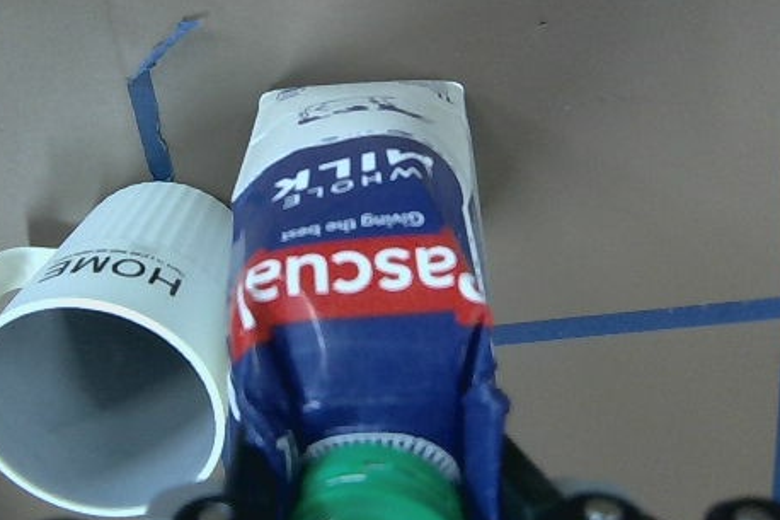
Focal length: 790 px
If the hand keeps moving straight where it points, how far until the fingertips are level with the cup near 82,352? 0.142 m
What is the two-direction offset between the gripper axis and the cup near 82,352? 0.099 m to the left; 0.034 m down
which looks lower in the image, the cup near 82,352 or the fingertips the fingertips
